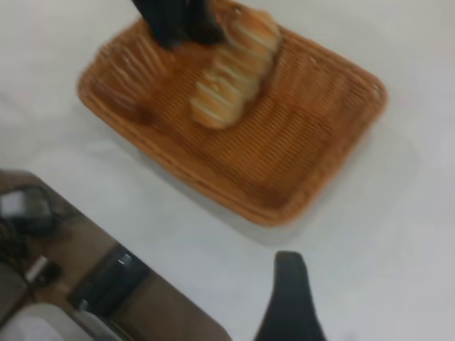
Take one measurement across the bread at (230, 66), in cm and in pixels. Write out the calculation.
True size ≈ 6.2 cm
Edges: (213, 60), (262, 79)
Apparent size = sqrt((262 - 213)^2 + (79 - 60)^2) = 53 px
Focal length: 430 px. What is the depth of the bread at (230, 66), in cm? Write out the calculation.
Depth = focal length * true size / apparent size = 430 * 6.2 / 53 = 50.3 cm
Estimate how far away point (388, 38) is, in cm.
55.9
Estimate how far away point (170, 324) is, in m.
1.261
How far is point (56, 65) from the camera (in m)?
0.599
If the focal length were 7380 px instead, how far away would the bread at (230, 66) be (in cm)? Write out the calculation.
Depth = focal length * true size / apparent size = 7380 * 6.2 / 53 = 863.3 cm
